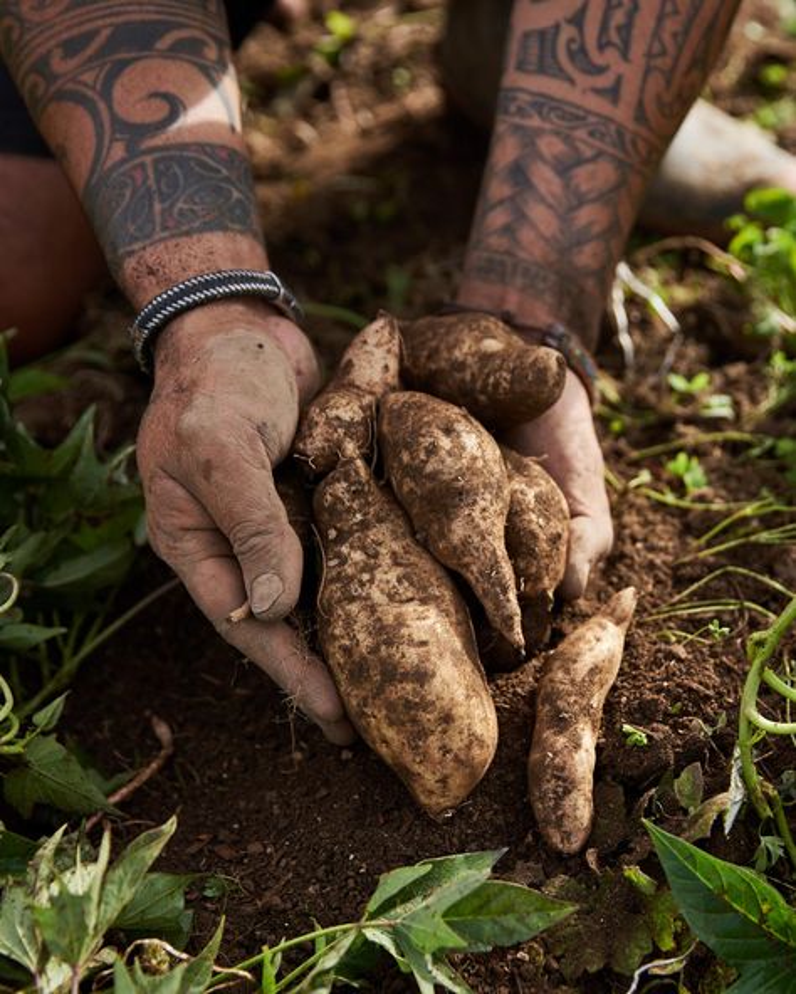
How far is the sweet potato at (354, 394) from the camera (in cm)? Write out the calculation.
Endpoints: (389, 315), (319, 475)
Physical size ≈ 6.7 cm
Size in the image = √((389 − 319)² + (475 − 315)²) = 175 px
Focal length ≈ 1350 px
Distance from the camera = focal length × physical size / size in the image = 1350 × 6.7 / 175 = 51.7 cm
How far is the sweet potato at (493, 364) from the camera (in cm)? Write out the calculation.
Endpoints: (401, 325), (554, 404)
Physical size ≈ 6.8 cm
Size in the image = √((554 − 401)² + (404 − 325)²) = 172 px
Distance from the camera = focal length × physical size / size in the image = 1350 × 6.8 / 172 = 53.4 cm
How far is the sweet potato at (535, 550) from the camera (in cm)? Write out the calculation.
Endpoints: (532, 457), (538, 649)
Physical size ≈ 7.2 cm
Size in the image = √((538 − 532)² + (649 − 457)²) = 192 px
Distance from the camera = focal length × physical size / size in the image = 1350 × 7.2 / 192 = 50.6 cm
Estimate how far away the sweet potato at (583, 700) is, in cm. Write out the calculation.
Endpoints: (616, 592), (564, 854)
Physical size ≈ 9.5 cm
Size in the image = √((616 − 564)² + (854 − 592)²) = 267 px
Distance from the camera = focal length × physical size / size in the image = 1350 × 9.5 / 267 = 48.0 cm
